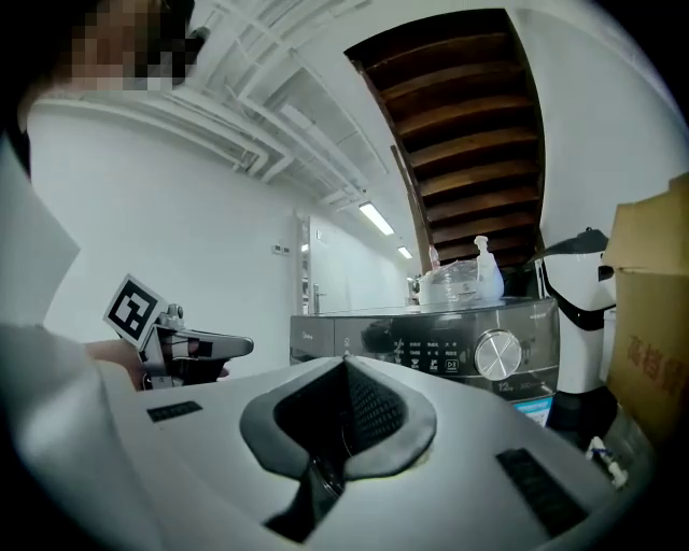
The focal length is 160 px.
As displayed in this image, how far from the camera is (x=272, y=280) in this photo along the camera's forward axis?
1.508m

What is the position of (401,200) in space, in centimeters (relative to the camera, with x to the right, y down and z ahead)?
(93.1, -127.1, 250.8)

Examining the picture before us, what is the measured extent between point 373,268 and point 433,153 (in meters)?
2.533

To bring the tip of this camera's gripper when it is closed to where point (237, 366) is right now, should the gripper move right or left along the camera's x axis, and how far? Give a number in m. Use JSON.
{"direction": "left", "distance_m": 0.873}

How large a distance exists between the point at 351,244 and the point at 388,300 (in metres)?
1.857

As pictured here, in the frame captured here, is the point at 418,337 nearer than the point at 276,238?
Yes

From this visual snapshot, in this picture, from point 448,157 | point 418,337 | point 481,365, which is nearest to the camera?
point 481,365

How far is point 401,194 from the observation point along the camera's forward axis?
234.4cm

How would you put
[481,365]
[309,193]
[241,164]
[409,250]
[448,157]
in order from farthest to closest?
[409,250]
[309,193]
[241,164]
[448,157]
[481,365]

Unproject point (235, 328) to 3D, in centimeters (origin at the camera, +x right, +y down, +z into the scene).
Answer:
(-89.4, 42.6, 114.0)

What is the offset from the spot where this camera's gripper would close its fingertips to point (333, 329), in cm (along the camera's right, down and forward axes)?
(-1.9, 6.1, 22.9)

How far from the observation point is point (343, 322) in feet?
1.051

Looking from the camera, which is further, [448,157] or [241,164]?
[241,164]

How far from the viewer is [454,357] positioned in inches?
7.39

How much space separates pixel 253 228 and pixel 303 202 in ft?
2.753

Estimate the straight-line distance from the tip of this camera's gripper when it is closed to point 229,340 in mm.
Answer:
158

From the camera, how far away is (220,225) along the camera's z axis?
3.721 feet

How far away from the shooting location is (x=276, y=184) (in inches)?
65.32

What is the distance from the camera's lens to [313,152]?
1298mm

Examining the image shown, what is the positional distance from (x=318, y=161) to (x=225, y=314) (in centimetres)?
179.6

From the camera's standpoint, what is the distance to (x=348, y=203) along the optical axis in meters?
2.248

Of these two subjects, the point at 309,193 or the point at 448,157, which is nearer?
the point at 448,157

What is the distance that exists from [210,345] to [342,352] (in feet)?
0.753

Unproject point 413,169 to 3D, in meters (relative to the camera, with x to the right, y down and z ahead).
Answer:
(0.565, -0.884, 1.145)

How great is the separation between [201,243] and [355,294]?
2.184 meters

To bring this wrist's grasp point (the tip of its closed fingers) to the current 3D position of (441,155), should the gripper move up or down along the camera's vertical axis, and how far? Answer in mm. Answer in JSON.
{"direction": "up", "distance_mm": 997}

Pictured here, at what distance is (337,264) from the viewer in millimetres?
2331
